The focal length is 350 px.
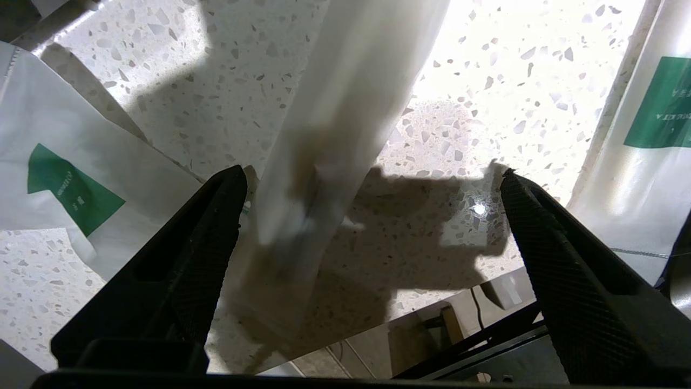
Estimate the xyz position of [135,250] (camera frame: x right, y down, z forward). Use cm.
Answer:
(-7.4, 1.8, 12.4)

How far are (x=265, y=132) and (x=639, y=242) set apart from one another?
150mm

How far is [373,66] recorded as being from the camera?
0.12 m

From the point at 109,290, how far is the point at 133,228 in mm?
57

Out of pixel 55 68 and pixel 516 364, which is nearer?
pixel 55 68

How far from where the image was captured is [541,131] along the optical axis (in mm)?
128

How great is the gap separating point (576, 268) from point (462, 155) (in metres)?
0.06

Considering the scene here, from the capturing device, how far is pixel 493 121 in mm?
126

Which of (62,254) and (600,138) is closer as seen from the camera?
(600,138)

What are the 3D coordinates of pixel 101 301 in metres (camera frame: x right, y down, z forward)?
(-0.046, 0.020, 0.066)

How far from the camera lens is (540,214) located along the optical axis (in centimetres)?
9.5

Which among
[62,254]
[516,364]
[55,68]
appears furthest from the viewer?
[516,364]

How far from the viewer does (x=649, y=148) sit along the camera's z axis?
11.8 centimetres

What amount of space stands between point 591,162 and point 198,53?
0.486 feet

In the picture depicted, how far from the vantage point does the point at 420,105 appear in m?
0.12

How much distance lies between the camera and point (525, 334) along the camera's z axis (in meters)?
0.23

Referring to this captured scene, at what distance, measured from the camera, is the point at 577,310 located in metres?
0.08

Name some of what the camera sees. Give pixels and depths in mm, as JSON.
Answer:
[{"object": "slim translucent sleeve", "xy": [329, 141], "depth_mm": 129}]
